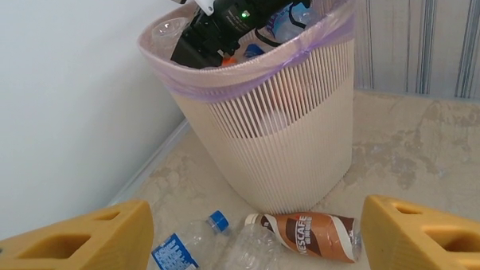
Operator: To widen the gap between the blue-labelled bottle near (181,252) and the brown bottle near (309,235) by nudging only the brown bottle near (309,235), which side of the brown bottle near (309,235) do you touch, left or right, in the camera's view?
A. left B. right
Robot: A
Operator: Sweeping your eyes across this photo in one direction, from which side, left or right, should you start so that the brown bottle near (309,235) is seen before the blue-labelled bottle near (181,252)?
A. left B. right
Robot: B
